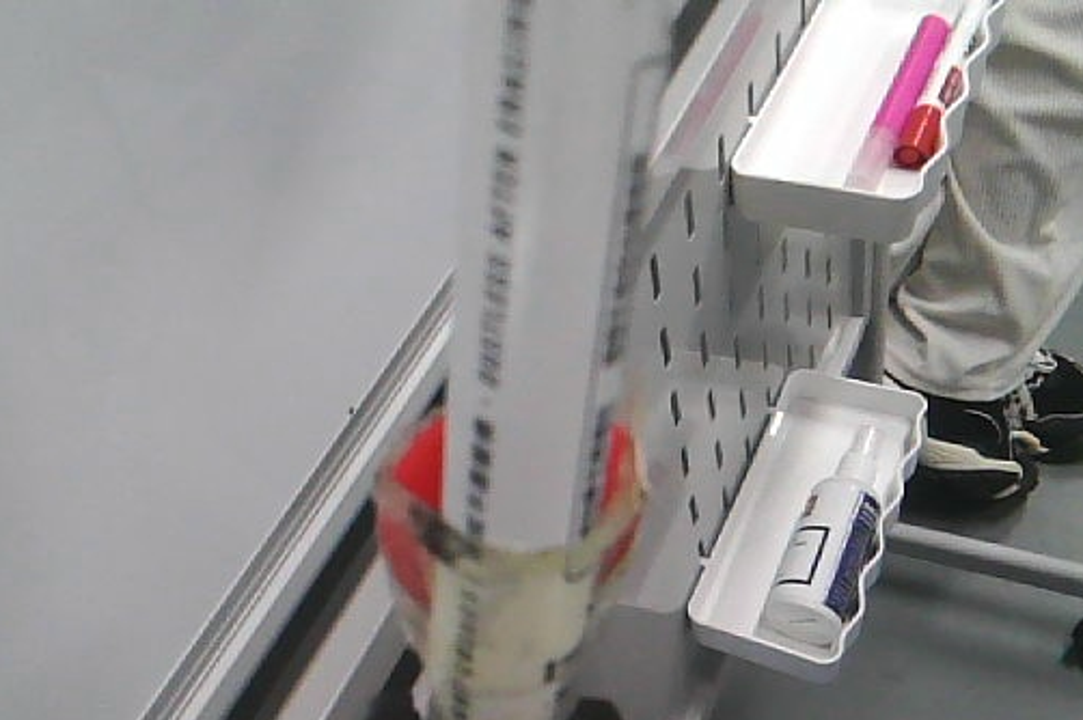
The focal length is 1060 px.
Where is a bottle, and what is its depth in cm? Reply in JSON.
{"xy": [814, 598], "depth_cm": 57.0}
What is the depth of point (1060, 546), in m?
1.103
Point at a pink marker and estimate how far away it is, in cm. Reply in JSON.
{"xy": [924, 48], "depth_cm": 53.9}
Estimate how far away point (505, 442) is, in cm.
9.0
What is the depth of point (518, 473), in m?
0.091
